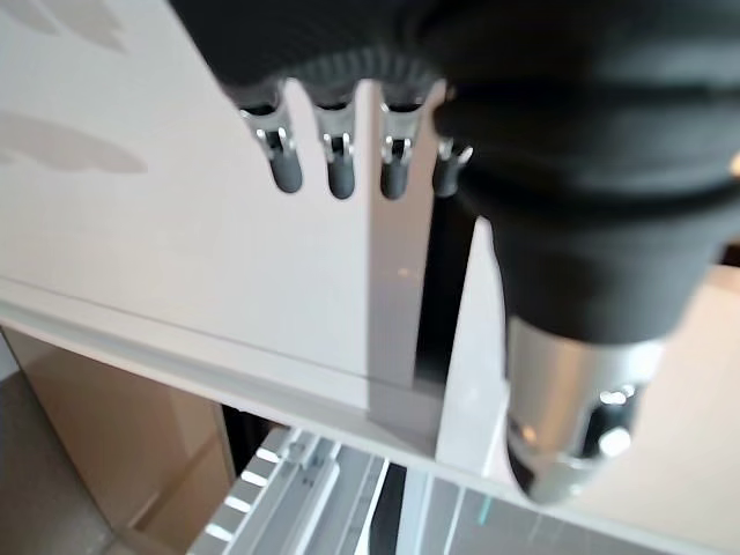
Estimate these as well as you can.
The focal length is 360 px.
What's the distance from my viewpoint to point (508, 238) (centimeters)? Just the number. 6.2
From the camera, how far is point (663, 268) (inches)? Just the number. 2.1
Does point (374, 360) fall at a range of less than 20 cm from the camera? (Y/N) N.
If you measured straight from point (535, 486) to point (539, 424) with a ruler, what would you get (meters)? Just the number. 0.020
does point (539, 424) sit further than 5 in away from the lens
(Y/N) N.
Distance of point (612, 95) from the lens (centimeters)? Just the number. 4.3
